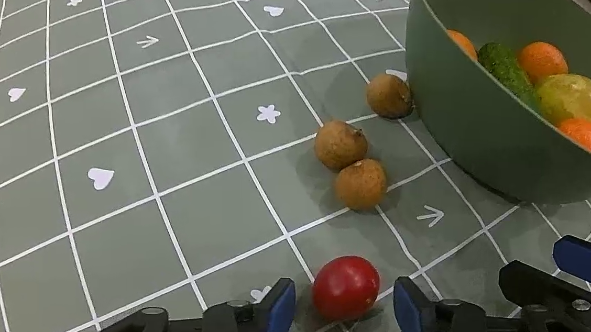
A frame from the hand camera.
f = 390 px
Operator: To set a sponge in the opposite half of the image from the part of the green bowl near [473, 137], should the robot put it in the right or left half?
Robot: left
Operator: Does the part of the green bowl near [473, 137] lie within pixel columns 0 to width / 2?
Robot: no
